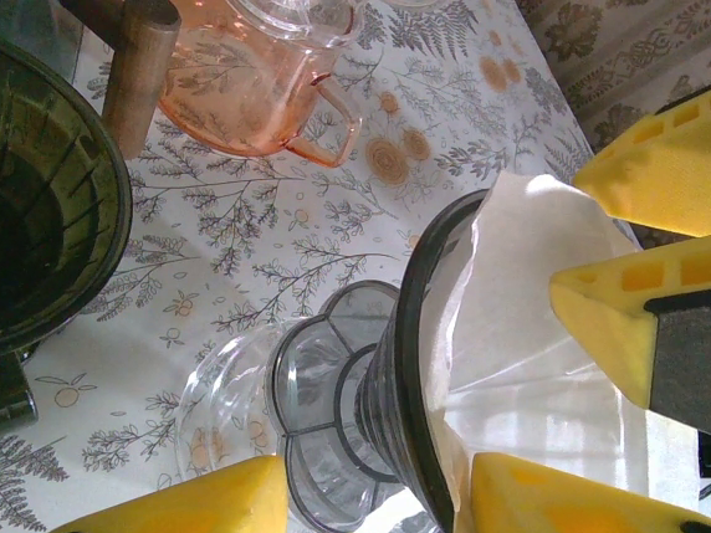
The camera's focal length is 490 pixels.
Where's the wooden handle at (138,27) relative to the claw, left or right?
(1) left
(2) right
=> 1
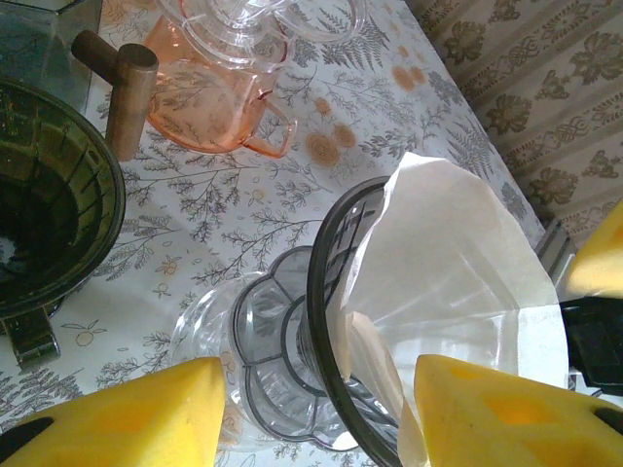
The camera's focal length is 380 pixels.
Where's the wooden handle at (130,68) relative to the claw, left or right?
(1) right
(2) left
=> 2
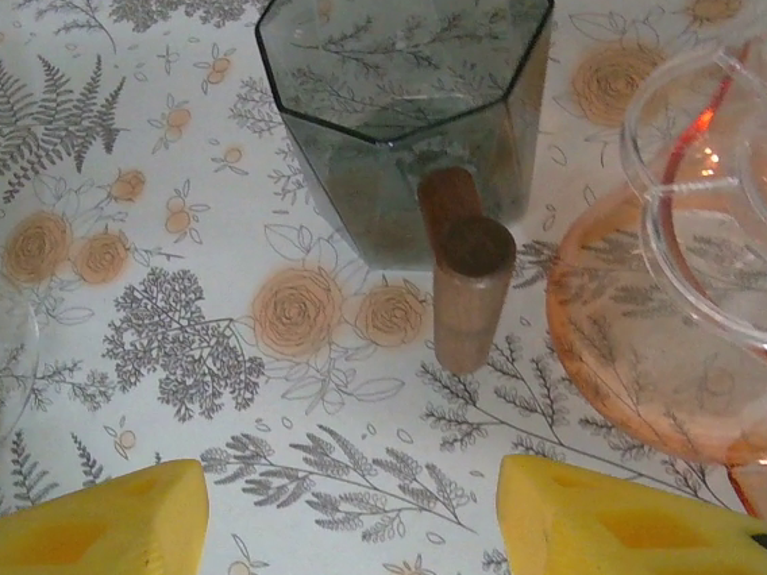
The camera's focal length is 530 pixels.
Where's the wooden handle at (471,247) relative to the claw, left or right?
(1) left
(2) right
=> 2
